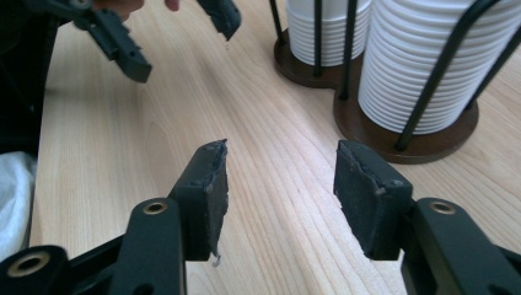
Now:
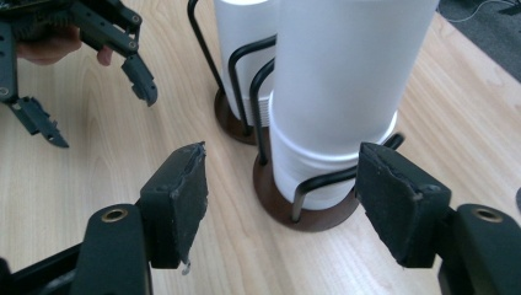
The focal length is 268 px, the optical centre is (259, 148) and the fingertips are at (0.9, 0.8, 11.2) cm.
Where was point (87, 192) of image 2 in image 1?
[143, 157]
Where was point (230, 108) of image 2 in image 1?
[292, 55]
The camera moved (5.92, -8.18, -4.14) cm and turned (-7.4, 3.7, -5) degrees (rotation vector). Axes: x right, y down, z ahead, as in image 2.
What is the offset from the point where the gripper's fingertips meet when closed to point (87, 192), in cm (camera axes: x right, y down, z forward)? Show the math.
Same point in image 1: (143, 157)
Lens distortion: small
Corrected for the turn = (143, 157) rotated by (7.4, -3.7, 5) degrees = (122, 111)
Disparity in y = 111 - 192 = -81 px
Pixels from centre = 111 - 148 = -37 px
Depth = (focal length * move down - pixels from centre * move ahead) / disparity = (268 * (-8.18) - (-37) * (-4.14)) / (-81) = (-2192.24 - 153.18) / (-81) = -2345.42 / (-81) = 29.0 cm
Right of the camera ≈ -18.8 cm
Down from the camera ≈ 4.8 cm
Offset = (right, down, depth) - fingertips = (-18.8, 4.8, 29.0) - (0.9, 0.8, 11.2) = (-19.7, 4.0, 17.8) cm
Would the fingertips close on that exact spot? no
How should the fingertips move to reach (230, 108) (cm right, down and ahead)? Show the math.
Same point in image 1: (292, 55)
Lens distortion: small
Corrected for the turn = (292, 55) rotated by (7.4, -3.7, 5) degrees = (286, 18)
Disparity in y = 18 - 108 = -90 px
Pixels from centre = 18 - 148 = -130 px
Depth = (focal length * move down - pixels from centre * move ahead) / disparity = (268 * (-8.18) - (-130) * (-4.14)) / (-90) = (-2192.24 - 538.2) / (-90) = -2730.44 / (-90) = 30.3 cm
Right of the camera = (x - centre x) * depth / focal length = (230 - 259) * 30.3 / 268 = -3.3 cm
Down from the camera = (y - centre y) * depth / focal length = (108 - 148) * 30.3 / 268 = -4.5 cm
Offset = (right, down, depth) - fingertips = (-3.3, -4.5, 30.3) - (0.9, 0.8, 11.2) = (-4.2, -5.3, 19.1) cm
Would the fingertips close on that exact spot? no
